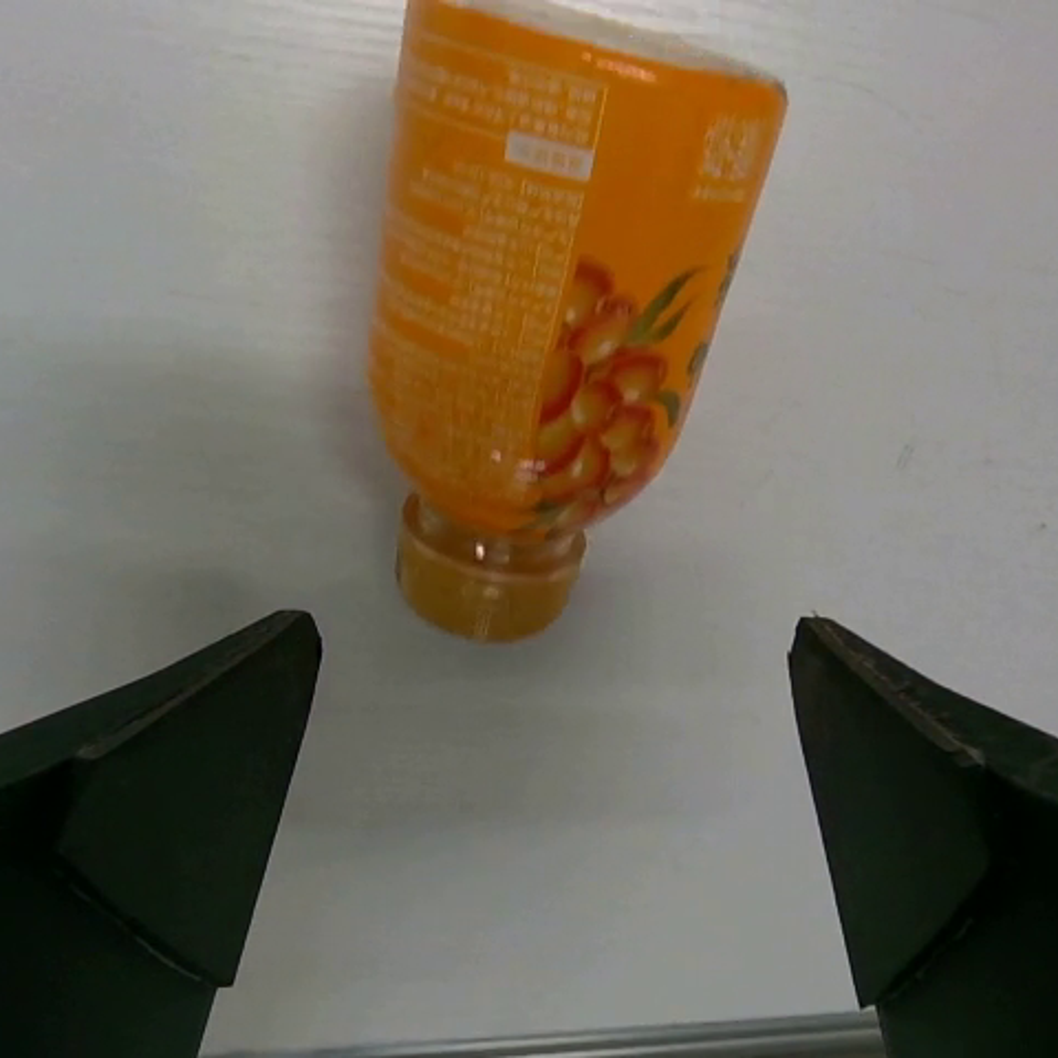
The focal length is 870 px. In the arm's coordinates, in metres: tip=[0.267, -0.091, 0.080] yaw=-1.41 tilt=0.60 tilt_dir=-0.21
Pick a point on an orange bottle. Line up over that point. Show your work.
Orange bottle: pixel (580, 155)
Spot straight below the gripper: (522, 577)
Error right in the image ≈ 0.005 m
Error up in the image ≈ 0.076 m
Image right, in the arm's axes = (cos(yaw), sin(yaw)) = (cos(-1.41), sin(-1.41)) = (0.160, -0.987)
Image up, in the arm's axes = (-sin(yaw), cos(yaw)) = (0.987, 0.160)
Move = error right · image right + error up · image up = 0.005 · (0.160, -0.987) + 0.076 · (0.987, 0.160) = (0.076, 0.007) m
New position = tip + move = (0.267, -0.091) + (0.076, 0.007) = (0.343, -0.084) m
Length of the move = √(0.076² + 0.007²) = 0.076 m
Lined up before the move (within 0.02 m)? 0.076 ≥ 0.02, so no
